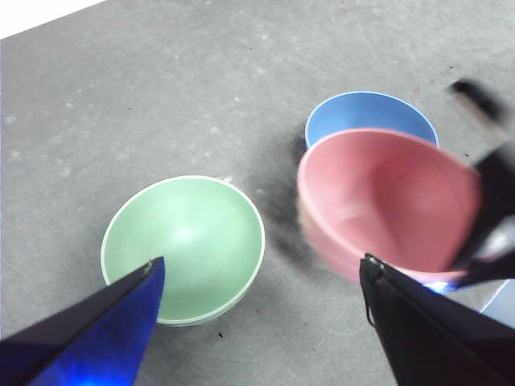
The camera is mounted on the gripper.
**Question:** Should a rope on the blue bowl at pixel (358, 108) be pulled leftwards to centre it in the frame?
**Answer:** yes

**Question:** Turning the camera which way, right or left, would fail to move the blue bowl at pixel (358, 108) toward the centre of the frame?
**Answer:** left

